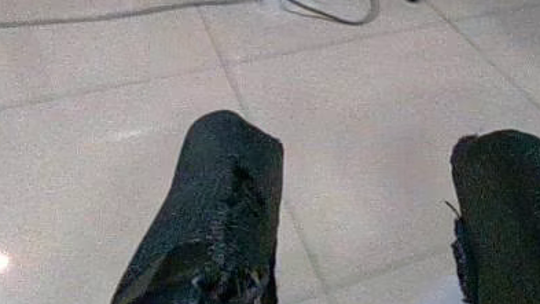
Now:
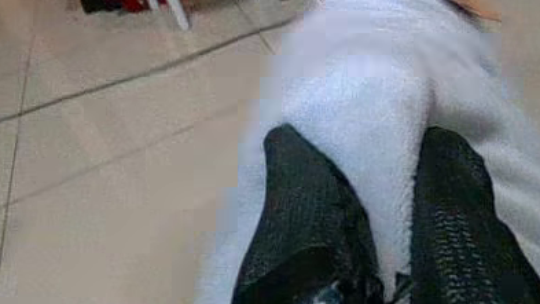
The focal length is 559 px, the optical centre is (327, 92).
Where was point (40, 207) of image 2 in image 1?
out of view
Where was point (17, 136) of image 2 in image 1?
out of view
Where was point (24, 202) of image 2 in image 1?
out of view
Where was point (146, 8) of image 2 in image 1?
out of view
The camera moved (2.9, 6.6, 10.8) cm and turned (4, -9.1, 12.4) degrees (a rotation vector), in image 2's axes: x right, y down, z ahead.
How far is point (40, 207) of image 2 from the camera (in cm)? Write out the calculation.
Match in image 1: out of view, so can't triangulate
Depth by eye ≈ 91.8 cm
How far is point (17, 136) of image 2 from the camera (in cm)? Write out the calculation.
Match in image 1: out of view, so can't triangulate
Depth by eye ≈ 109.9 cm
